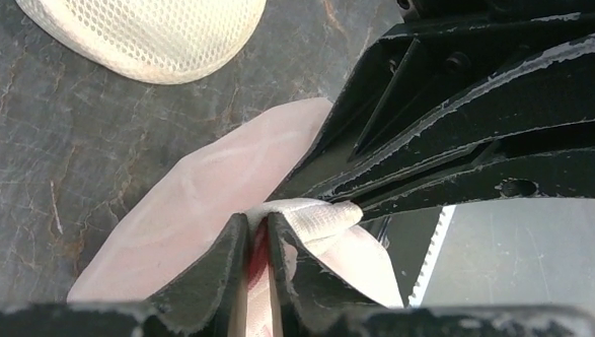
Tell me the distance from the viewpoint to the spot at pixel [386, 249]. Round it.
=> 15 in
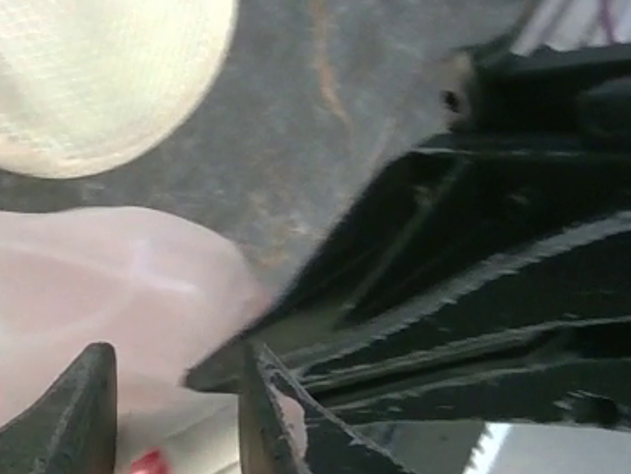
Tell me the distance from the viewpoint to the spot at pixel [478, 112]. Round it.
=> 7 in
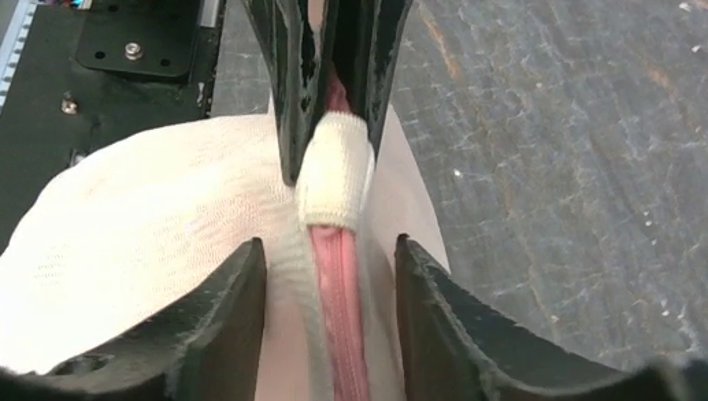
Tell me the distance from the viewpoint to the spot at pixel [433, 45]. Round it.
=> 17 in
